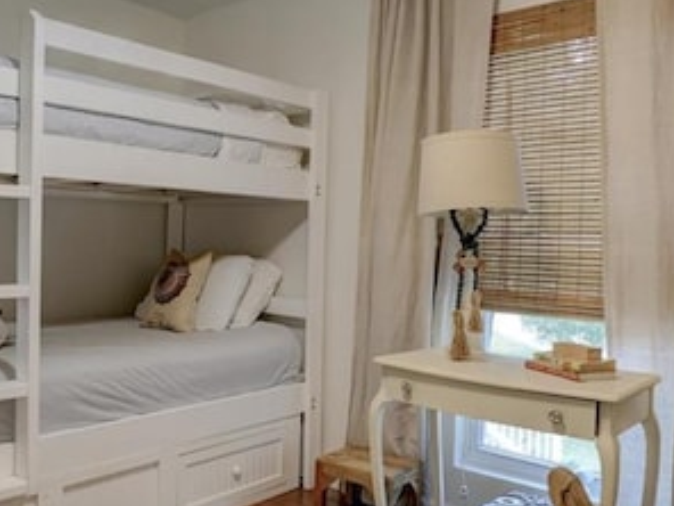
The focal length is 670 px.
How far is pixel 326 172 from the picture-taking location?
3.09 meters

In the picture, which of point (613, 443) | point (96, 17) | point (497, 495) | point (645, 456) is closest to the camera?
point (613, 443)

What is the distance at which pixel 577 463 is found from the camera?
2525mm

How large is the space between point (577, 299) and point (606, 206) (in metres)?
0.36

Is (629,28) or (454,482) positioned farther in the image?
(454,482)

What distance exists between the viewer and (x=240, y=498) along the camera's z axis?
2.75m

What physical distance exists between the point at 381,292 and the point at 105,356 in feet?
3.69

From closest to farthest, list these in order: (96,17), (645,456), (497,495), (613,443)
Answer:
(613,443) → (645,456) → (497,495) → (96,17)

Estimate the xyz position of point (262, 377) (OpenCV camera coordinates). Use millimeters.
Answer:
(-324, 529, 2846)

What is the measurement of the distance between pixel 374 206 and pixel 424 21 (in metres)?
0.77

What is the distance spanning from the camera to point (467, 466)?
2770 mm

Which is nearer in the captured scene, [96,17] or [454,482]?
[454,482]

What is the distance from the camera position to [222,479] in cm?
268

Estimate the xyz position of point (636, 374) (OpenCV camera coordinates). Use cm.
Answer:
(88, 36, 208)

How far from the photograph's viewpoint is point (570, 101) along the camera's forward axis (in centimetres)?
248

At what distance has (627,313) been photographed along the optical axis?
2240 millimetres

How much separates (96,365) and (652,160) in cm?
193

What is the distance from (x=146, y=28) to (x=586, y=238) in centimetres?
255

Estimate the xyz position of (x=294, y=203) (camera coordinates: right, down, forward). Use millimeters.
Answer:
(-213, -235, 3224)

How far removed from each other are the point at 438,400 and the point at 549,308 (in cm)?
64

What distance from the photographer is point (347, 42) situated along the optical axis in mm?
3067

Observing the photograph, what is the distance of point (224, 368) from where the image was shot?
2.65 metres

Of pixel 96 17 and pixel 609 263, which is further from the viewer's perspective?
pixel 96 17
